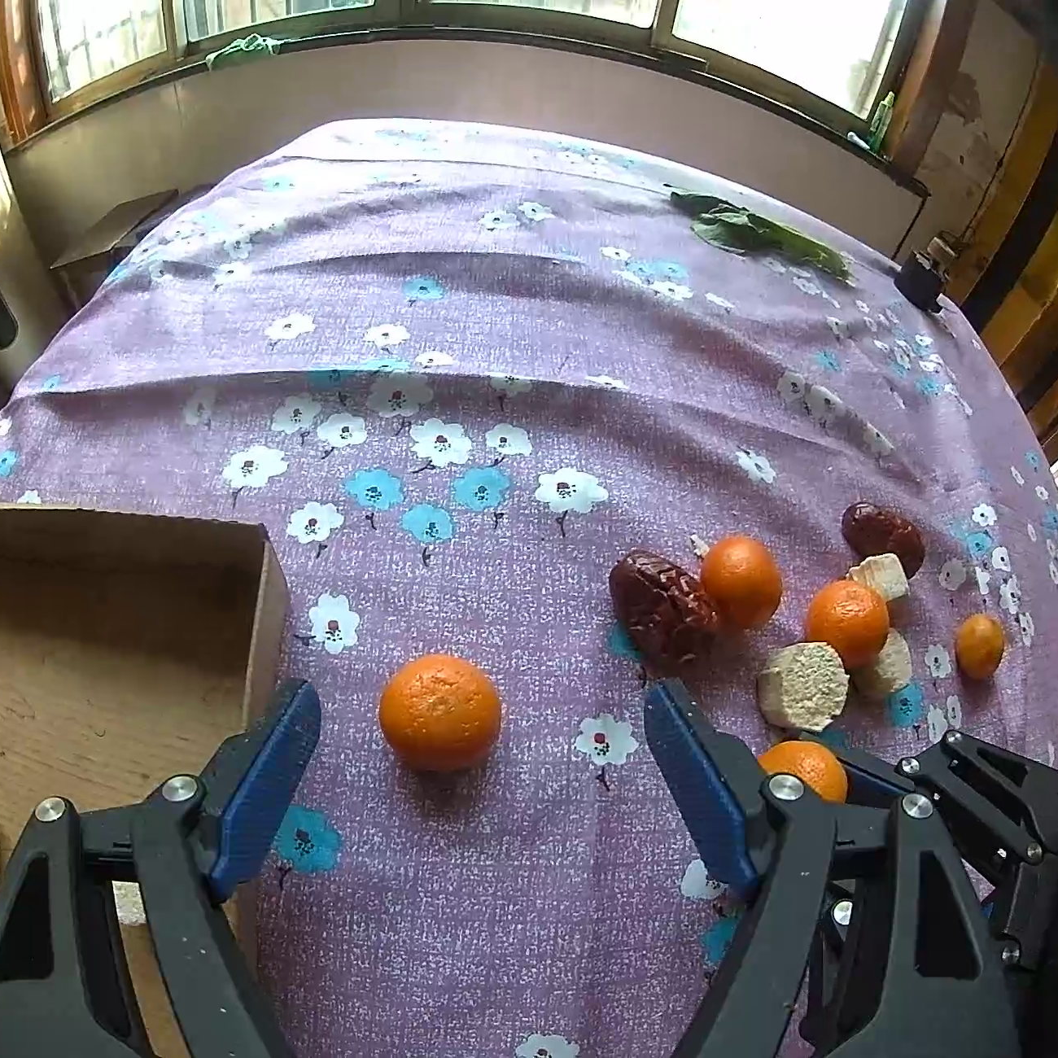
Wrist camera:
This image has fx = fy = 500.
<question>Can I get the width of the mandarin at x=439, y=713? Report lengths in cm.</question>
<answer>3.5 cm</answer>
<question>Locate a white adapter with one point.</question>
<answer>No white adapter in view, so I can't say.</answer>
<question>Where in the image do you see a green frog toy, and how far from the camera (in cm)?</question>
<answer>I can't find the green frog toy in this picture.</answer>
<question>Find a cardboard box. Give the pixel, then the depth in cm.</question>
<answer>x=76, y=536, 14.0 cm</answer>
